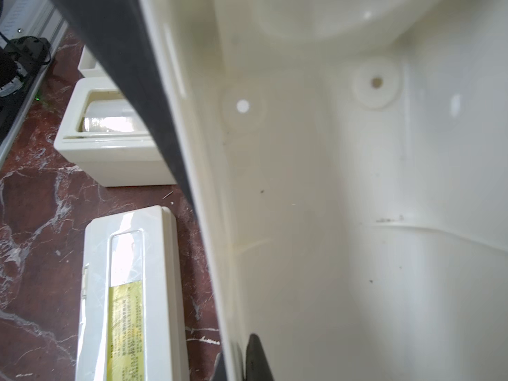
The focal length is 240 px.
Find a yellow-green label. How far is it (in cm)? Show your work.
Position in the image: (126, 370)
Endpoints: (108, 349), (143, 349)
Span in the image = 143 - 108 = 35 px
True span: about 3.0 cm
Distance from the camera = focal length * true span / span in the image = 240 * 3.0 / 35 = 20.6 cm
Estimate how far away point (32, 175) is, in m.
0.306
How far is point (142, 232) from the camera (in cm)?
23.0
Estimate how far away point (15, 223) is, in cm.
28.0
